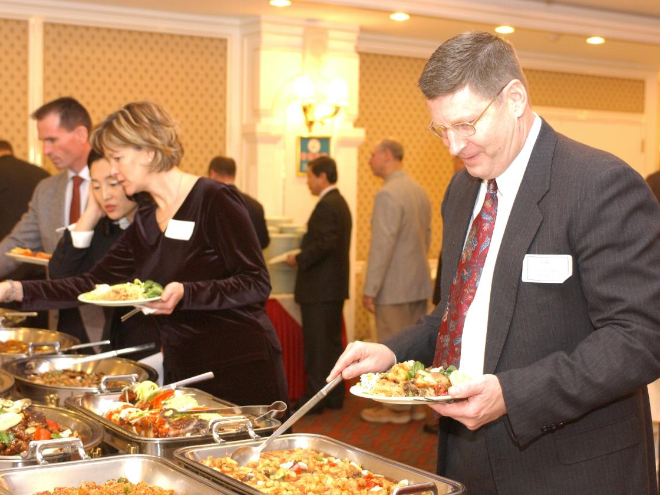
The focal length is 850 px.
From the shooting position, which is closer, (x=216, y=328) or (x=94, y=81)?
(x=216, y=328)

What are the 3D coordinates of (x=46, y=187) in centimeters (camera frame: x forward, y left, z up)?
(357, 119, 25)

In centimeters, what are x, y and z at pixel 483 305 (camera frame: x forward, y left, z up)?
(148, -27, -10)

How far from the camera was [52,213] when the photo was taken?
3503 millimetres

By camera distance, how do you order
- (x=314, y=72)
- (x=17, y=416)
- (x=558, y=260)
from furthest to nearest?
(x=314, y=72)
(x=17, y=416)
(x=558, y=260)

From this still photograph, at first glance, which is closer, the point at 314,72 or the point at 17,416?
the point at 17,416

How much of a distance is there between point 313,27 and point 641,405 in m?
5.06

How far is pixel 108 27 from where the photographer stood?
5.87 metres

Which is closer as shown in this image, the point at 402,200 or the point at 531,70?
the point at 402,200

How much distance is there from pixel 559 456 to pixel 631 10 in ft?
18.1

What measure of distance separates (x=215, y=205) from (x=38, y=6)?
3857 mm

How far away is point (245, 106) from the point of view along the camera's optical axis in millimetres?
6279

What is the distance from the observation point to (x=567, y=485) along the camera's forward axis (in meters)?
1.42

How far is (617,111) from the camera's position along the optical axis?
8234 millimetres

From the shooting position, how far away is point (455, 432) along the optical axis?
1591 mm

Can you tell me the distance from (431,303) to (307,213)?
131cm

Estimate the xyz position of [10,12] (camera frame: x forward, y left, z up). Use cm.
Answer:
(554, 208, 153)

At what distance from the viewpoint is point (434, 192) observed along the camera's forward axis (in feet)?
24.5

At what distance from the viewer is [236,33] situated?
20.6ft

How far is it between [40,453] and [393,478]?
64cm

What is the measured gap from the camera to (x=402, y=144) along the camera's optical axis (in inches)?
285

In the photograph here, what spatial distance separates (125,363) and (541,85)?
20.3 ft

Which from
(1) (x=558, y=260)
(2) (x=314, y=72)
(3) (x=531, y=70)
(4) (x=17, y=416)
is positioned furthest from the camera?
(3) (x=531, y=70)
